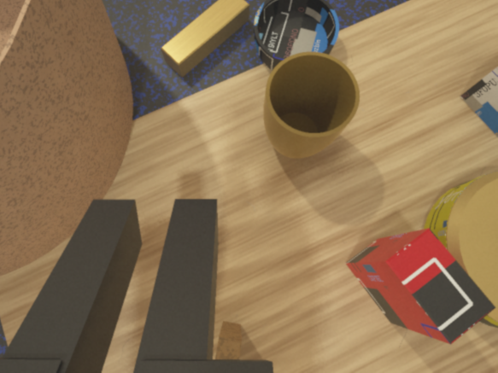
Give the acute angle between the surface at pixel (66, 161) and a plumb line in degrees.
4 degrees.
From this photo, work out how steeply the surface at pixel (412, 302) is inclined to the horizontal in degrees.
89 degrees.
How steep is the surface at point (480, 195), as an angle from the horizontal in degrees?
1 degree.
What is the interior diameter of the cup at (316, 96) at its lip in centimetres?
4.2 centimeters.
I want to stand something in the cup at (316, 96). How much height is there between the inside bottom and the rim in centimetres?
5.8 centimeters.
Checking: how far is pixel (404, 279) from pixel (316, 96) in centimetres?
11.3 centimeters.
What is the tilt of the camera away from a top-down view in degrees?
12 degrees.
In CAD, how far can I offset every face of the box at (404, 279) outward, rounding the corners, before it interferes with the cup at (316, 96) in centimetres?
5.8 centimeters.
